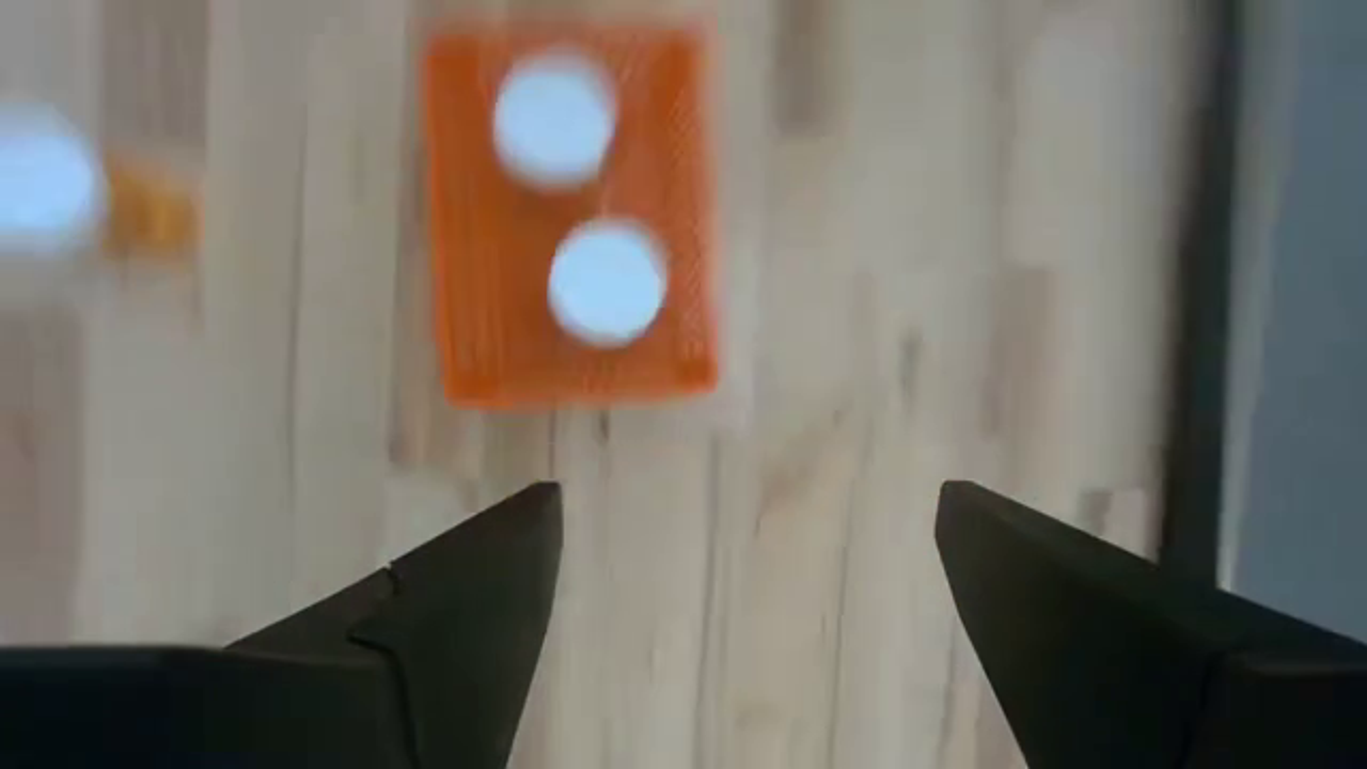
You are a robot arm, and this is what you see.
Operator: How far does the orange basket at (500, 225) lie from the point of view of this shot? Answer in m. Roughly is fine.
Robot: 0.29 m
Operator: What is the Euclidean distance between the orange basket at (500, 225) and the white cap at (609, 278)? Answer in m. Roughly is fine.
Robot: 0.06 m
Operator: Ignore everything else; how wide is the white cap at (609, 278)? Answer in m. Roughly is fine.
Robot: 0.04 m
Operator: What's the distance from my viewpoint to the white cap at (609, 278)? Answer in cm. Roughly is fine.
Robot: 27 cm
